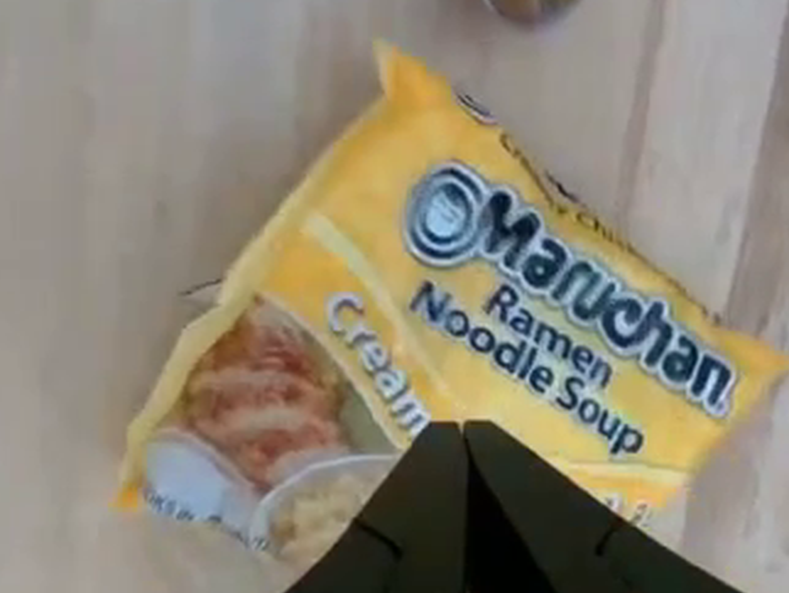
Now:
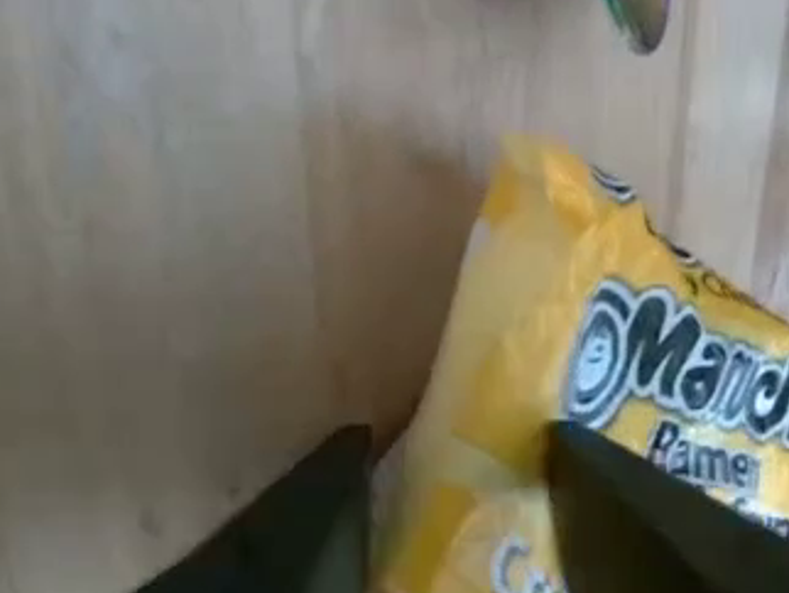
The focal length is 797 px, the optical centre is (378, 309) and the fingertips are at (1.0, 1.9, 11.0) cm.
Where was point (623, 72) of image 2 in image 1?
[565, 82]
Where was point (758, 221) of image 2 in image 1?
[742, 269]
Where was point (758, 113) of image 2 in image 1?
[732, 163]
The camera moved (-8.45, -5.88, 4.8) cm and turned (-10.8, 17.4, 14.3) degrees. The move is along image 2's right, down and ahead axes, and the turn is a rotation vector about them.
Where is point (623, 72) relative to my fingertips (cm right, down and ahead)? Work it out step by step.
In image 1: (565, 82)
Lens distortion: small
With the camera's turn undone = (565, 82) rotated by (10.8, -17.4, -14.3) degrees = (241, -99)
Shift in x = 241 - 623 = -382 px
Pixels from centre = 241 - 378 = -137 px
Depth = (focal length * move right - pixels from centre * move ahead) / shift = (797 * (-8.45) - (-137) * 4.8) / (-382) = (-6734.65 - (-657.6)) / (-382) = -6077.05 / (-382) = 15.9 cm
Right of the camera = (x - centre x) * depth / focal length = (623 - 378) * 15.9 / 797 = 4.9 cm
Down from the camera = (y - centre y) * depth / focal length = (72 - 309) * 15.9 / 797 = -4.7 cm
Offset = (right, down, depth) - fingertips = (4.9, -4.7, 15.9) - (1.0, 1.9, 11.0) = (3.9, -6.6, 4.9) cm
Between the fingers? no
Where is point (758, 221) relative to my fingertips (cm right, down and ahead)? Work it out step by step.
In image 1: (742, 269)
Lens distortion: small
With the camera's turn undone = (742, 269) rotated by (10.8, -17.4, -14.3) degrees = (449, 69)
Shift in x = 449 - 758 = -309 px
Pixels from centre = 449 - 378 = 71 px
Depth = (focal length * move right - pixels from centre * move ahead) / shift = (797 * (-8.45) - 71 * 4.8) / (-309) = (-6734.65 - 340.8) / (-309) = -7075.45 / (-309) = 22.9 cm
Right of the camera = (x - centre x) * depth / focal length = (758 - 378) * 22.9 / 797 = 10.9 cm
Down from the camera = (y - centre y) * depth / focal length = (221 - 309) * 22.9 / 797 = -2.5 cm
Offset = (right, down, depth) - fingertips = (10.9, -2.5, 22.9) - (1.0, 1.9, 11.0) = (9.9, -4.4, 11.9) cm
Between the fingers? no
